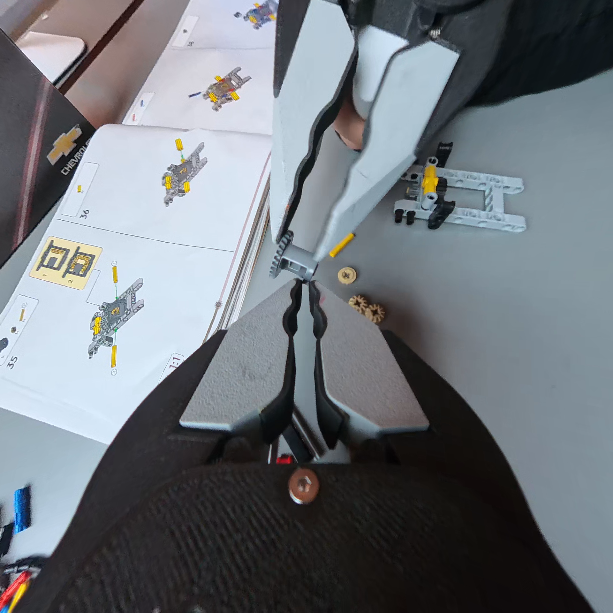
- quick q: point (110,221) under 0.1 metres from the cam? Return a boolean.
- false
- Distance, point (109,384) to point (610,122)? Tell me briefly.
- Best guess: 0.416 metres.
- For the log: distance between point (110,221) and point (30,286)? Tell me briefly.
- 0.086 metres
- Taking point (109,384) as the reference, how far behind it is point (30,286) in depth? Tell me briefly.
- Just about 0.038 metres.
